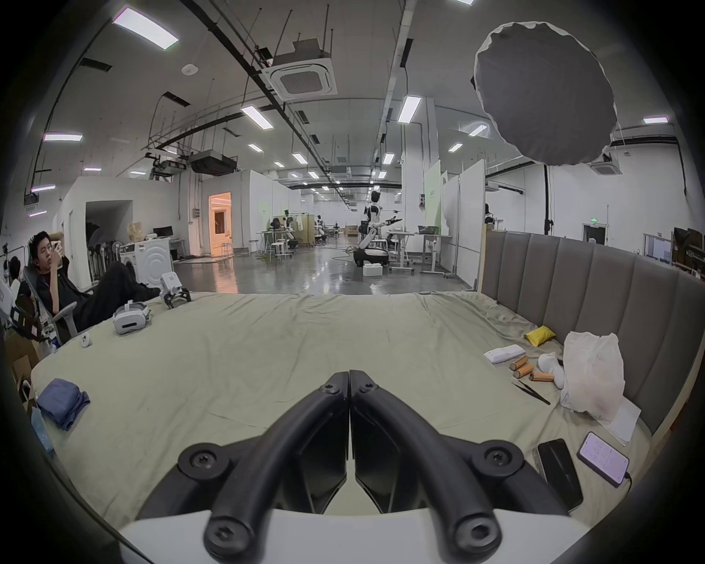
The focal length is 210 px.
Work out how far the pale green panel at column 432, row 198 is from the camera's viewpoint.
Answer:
3.74 metres.
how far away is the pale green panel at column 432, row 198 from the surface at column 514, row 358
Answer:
3.95 metres.
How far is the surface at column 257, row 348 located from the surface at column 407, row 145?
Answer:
6.52 metres.
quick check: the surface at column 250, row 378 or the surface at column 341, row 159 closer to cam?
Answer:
The surface at column 250, row 378.
